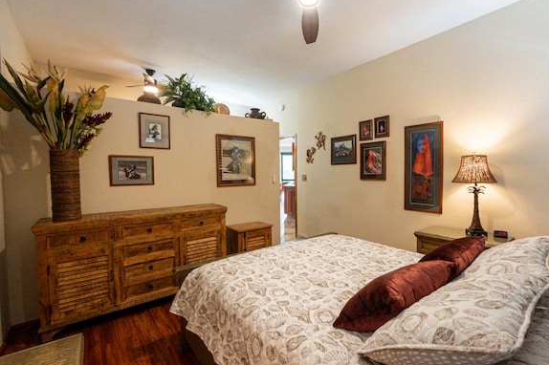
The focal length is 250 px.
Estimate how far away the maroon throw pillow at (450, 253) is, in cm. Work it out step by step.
Edge pixels: (419, 261), (485, 237)
Actual size ≈ 36.1 cm
Size in the image = sqrt((485 - 419)^2 + (261 - 237)^2) = 70 px
Distance = focal length * actual size / size in the image = 250 * 36.1 / 70 = 128.9 cm
